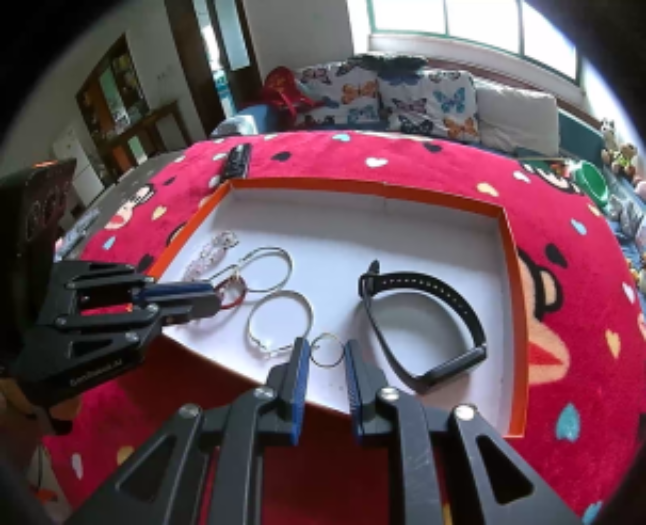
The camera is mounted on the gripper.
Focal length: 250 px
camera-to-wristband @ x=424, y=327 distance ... 15.6 centimetres
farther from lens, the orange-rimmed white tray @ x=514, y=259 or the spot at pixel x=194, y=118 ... the spot at pixel x=194, y=118
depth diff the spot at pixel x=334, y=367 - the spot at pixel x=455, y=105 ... -87.1 centimetres
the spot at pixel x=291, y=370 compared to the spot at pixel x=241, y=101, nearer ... the spot at pixel x=291, y=370
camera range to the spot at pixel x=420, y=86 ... 103.7 centimetres
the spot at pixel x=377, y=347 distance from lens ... 15.4 centimetres
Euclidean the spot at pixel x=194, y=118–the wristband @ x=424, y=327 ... 287.3 centimetres
